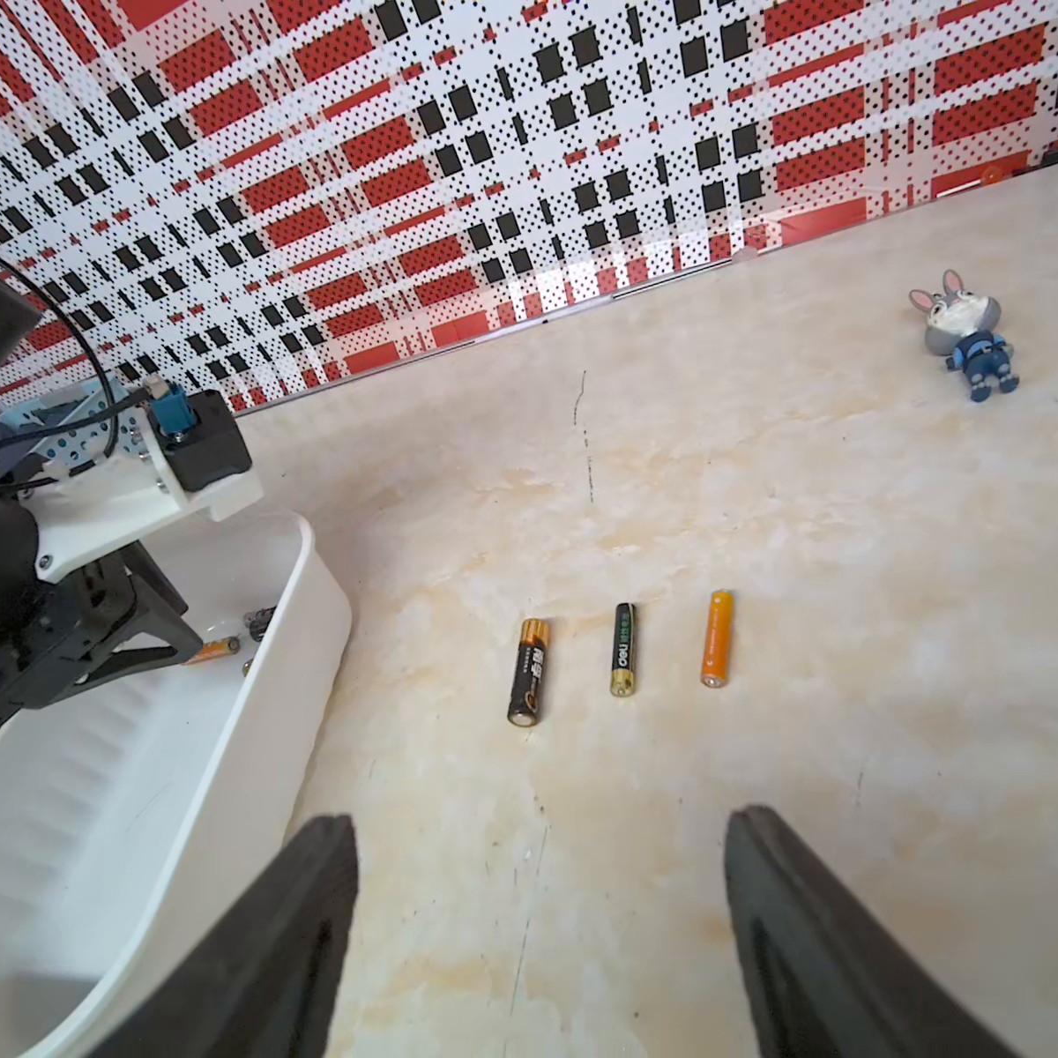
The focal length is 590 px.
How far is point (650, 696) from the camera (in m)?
0.265
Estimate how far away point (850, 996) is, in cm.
6.5
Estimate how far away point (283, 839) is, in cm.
28.3
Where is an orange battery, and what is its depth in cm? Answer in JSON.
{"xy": [718, 641], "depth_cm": 26.2}
